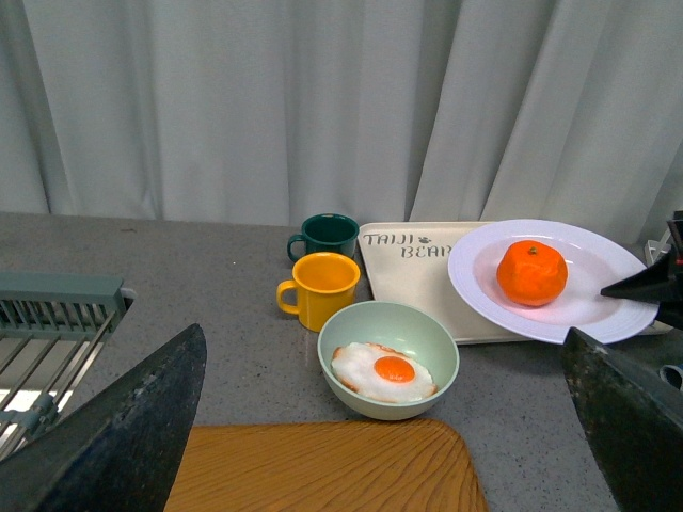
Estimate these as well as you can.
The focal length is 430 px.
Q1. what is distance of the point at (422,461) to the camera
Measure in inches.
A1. 14.0 inches

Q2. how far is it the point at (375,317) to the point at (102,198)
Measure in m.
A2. 0.502 meters

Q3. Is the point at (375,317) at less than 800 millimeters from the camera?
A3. Yes

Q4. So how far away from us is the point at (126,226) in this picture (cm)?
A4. 68.8 centimeters

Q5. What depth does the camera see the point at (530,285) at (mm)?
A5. 483 millimeters

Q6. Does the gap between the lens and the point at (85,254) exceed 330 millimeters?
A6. Yes

